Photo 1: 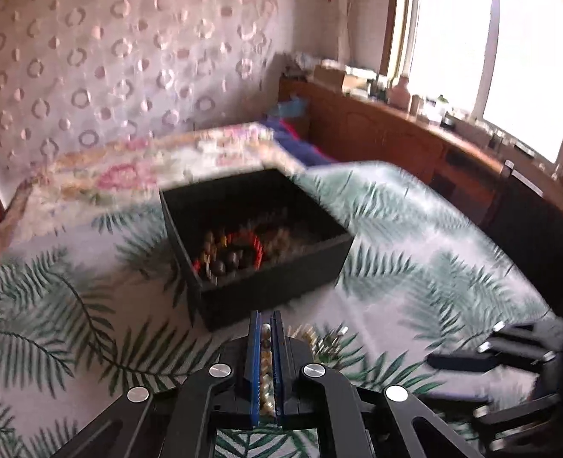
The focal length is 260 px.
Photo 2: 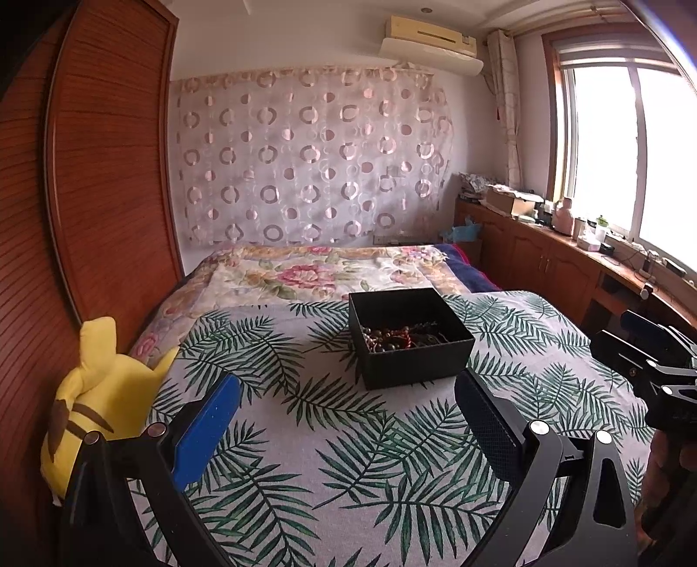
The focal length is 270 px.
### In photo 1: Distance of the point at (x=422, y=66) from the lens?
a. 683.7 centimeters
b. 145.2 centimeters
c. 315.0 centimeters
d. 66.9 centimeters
b

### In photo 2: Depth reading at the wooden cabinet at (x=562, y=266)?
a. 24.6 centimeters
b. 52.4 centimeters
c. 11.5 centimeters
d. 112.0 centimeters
d

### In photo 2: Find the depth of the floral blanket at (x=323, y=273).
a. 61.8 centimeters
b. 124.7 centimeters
b

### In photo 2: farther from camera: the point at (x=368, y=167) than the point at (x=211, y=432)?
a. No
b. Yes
b

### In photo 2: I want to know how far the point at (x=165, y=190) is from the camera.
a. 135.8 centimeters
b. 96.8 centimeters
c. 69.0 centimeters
b

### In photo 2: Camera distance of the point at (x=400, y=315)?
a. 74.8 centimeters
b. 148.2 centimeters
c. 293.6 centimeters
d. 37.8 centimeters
d

